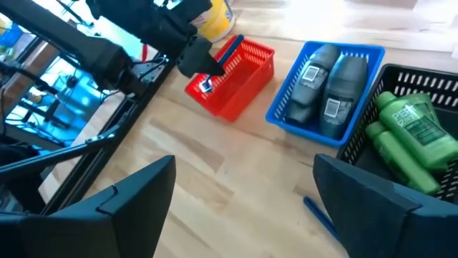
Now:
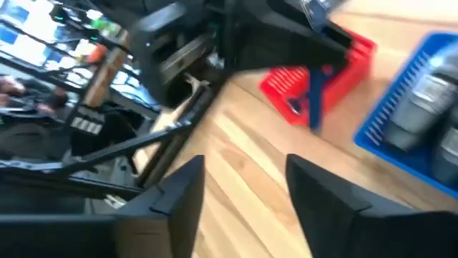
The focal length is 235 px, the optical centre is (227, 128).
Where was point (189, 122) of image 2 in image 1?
[114, 135]
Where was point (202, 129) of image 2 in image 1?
[128, 142]
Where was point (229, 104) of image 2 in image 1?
[156, 115]
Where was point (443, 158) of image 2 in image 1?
[326, 122]
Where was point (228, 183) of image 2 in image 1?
hidden
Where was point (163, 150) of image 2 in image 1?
[82, 171]
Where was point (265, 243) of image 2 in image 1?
[199, 234]
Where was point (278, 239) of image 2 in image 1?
[211, 226]
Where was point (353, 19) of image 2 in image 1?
[257, 40]
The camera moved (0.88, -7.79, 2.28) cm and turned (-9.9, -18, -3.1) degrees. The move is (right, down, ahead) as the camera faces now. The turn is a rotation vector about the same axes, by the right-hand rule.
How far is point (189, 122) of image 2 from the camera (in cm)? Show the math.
Match in image 1: (114, 135)
Lens distortion: small
Without the rotation = (114, 135) rotated by (9.9, 18, 3.1) degrees = (196, 91)
Shift in y = 91 − 122 = -31 px
Pixels from centre = 91 − 128 = -37 px
Depth = (focal length × move down − pixels from centre × move ahead) / shift = (235 × (-7.79) − (-37) × 2.28) / (-31) = (-1830.65 − (-84.36)) / (-31) = -1746.29 / (-31) = 56.3 cm
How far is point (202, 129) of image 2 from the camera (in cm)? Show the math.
Match in image 1: (128, 142)
Lens distortion: small
Without the rotation = (128, 142) rotated by (9.9, 18, 3.1) degrees = (207, 98)
Shift in y = 98 − 129 = -31 px
Pixels from centre = 98 − 128 = -30 px
Depth = (focal length × move down − pixels from centre × move ahead) / shift = (235 × (-7.79) − (-30) × 2.28) / (-31) = (-1830.65 − (-68.4)) / (-31) = -1762.25 / (-31) = 56.8 cm
